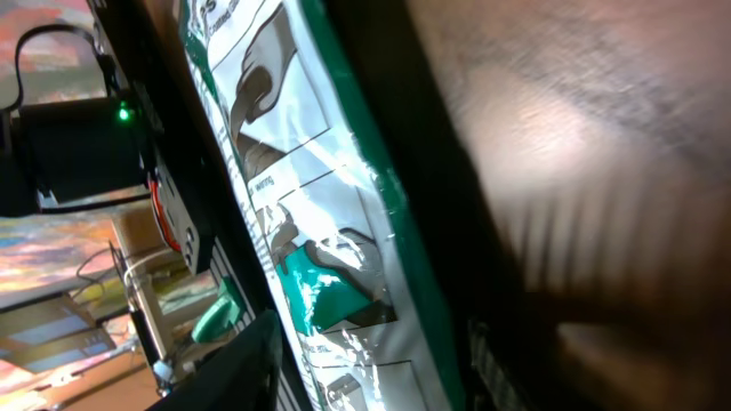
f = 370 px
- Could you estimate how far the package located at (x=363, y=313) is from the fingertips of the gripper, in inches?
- 0.4 in
